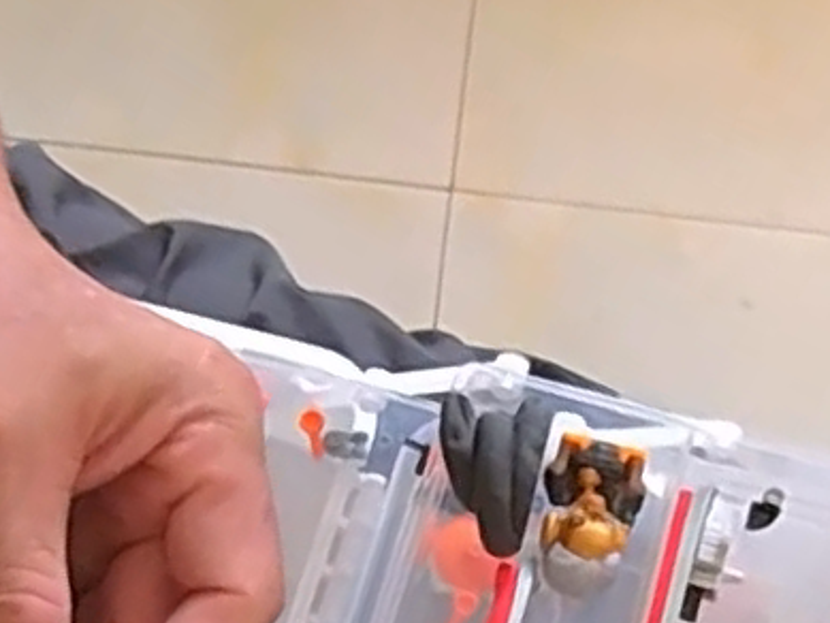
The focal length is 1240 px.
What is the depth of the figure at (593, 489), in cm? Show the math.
Opposite edges: (588, 434), (588, 562)
Physical size ~ 3.3 cm
Size in pixels = 562 - 434 = 128 px
Depth = focal length * physical size / size in pixels = 1240 * 3.3 / 128 = 32.0 cm
